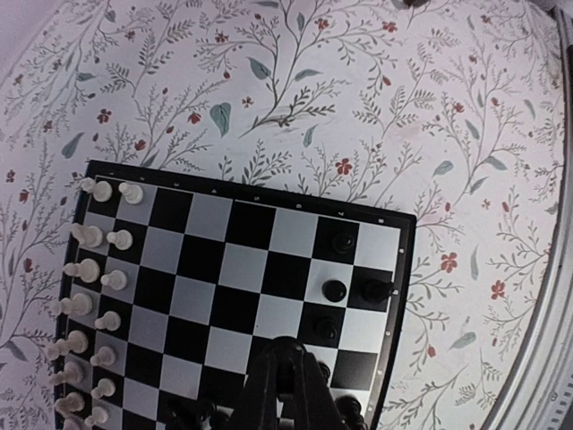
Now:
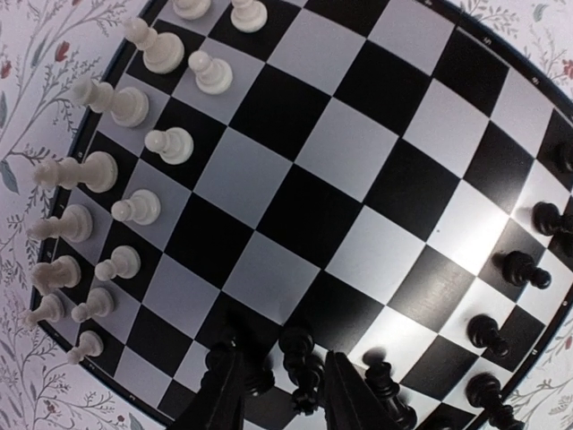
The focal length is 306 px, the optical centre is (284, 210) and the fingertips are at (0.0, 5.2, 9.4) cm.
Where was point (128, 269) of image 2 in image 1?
[109, 390]
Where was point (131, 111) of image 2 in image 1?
[84, 306]
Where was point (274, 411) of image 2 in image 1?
out of view
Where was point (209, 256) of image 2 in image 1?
[147, 372]
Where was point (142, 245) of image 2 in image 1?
[113, 376]
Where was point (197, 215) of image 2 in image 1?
[134, 353]
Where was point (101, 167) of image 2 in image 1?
[78, 340]
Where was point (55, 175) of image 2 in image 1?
[57, 349]
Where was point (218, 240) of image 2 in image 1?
[148, 363]
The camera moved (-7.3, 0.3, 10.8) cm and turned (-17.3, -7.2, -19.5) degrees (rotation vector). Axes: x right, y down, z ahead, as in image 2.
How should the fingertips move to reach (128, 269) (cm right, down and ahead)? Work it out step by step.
Match in image 1: (109, 390)
Lens distortion: too large to triangulate
Depth ≈ 12.7 cm
Right of the camera ≈ -7.2 cm
Down from the camera ≈ 2.7 cm
Offset = (right, down, depth) - fingertips = (-7.2, 2.7, 12.7) - (0.0, 5.2, 9.4) = (-7.2, -2.5, 3.3) cm
Is that point where the fingertips would close? no
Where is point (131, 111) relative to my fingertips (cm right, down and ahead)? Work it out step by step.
Match in image 1: (84, 306)
Lens distortion: too large to triangulate
Depth ≈ 11.8 cm
Right of the camera ≈ -6.7 cm
Down from the camera ≈ -4.3 cm
Offset = (right, down, depth) - fingertips = (-6.7, -4.3, 11.8) - (0.0, 5.2, 9.4) = (-6.7, -9.5, 2.4) cm
Is that point where the fingertips would close? no
